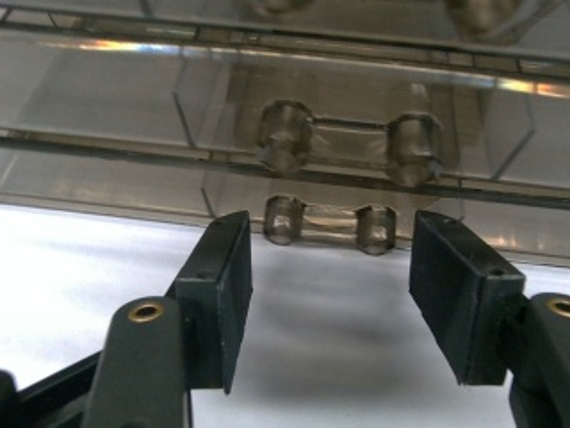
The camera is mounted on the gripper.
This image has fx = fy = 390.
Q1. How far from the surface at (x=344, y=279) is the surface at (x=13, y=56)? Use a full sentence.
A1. The segment joining the surface at (x=13, y=56) and the surface at (x=344, y=279) has a length of 0.094 m.

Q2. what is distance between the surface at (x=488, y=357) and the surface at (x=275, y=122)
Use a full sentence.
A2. The surface at (x=488, y=357) and the surface at (x=275, y=122) are 0.054 m apart.

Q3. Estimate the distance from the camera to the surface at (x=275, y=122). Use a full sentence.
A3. In camera coordinates, the surface at (x=275, y=122) has a depth of 0.065 m.

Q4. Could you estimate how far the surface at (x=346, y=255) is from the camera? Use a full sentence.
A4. The surface at (x=346, y=255) appears at a camera distance of 0.120 m.

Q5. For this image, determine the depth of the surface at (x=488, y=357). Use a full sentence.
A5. Relative to the camera, the surface at (x=488, y=357) sits at a depth of 0.065 m.

